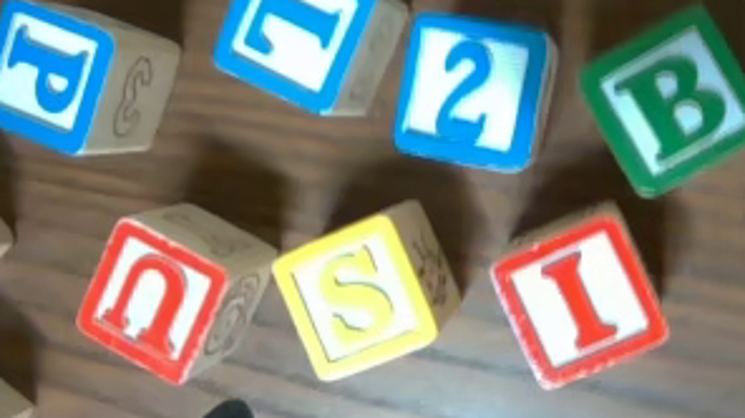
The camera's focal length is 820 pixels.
### If the green block near (665, 86) slid steadily rightward across the picture while the blue-framed cube near (481, 64) stayed put, would their side-to-side gap shrink at first?
No

### Pulling a string tight with the blue-framed cube near (481, 64) as the anchor and the green block near (665, 86) as the far end, which way does it stretch in the image, right or left?
Right

